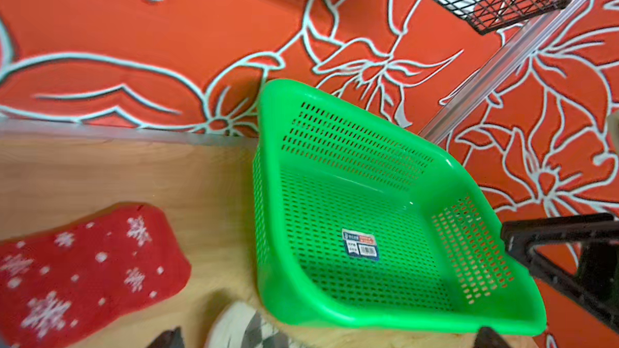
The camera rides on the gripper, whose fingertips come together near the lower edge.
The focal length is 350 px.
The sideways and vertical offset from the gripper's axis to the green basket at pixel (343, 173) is 0.029 m right and 0.166 m down.
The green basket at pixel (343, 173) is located 0.406 m from the end effector's fingertips.
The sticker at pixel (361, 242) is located 0.354 m from the end effector's fingertips.
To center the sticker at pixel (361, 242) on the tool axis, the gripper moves 0.048 m right and 0.209 m down.
